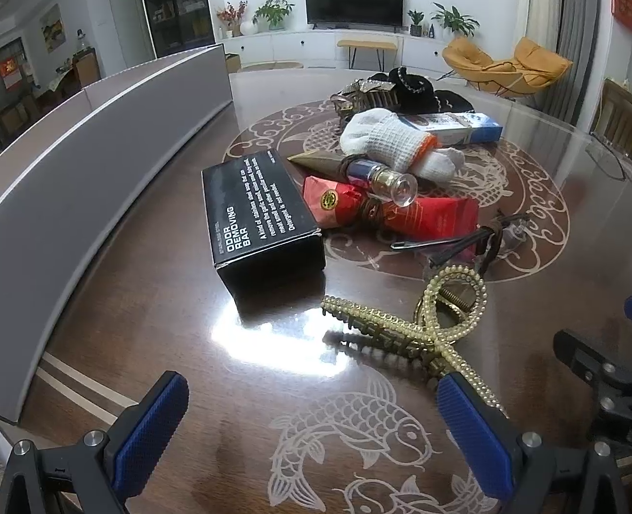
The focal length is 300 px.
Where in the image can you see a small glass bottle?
(380, 175)

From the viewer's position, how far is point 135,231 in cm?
23.0

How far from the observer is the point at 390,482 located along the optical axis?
10.6cm

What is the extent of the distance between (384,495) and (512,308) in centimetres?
14.0

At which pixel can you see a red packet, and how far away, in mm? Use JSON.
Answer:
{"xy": [395, 209], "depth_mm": 188}

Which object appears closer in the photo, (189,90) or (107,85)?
(189,90)

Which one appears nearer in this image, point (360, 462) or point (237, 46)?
point (360, 462)

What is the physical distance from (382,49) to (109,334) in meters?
2.787

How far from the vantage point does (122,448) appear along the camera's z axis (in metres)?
0.056

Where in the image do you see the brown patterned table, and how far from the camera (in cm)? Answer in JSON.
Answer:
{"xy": [132, 340], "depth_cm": 15.9}

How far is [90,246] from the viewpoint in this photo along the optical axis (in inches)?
8.08

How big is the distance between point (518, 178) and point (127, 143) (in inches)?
15.89

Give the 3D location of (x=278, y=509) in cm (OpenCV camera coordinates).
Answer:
(-1.7, 11.3, 9.9)

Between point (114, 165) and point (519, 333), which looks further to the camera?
point (114, 165)

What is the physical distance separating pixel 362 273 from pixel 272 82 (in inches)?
18.91

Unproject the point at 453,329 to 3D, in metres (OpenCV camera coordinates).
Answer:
(0.066, 0.033, 0.129)

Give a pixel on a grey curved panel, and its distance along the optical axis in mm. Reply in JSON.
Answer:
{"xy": [74, 170], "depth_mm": 172}

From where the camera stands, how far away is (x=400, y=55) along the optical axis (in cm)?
227.9

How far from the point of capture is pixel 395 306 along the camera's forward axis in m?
0.171

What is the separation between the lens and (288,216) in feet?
0.557

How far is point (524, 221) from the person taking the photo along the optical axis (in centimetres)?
22.0
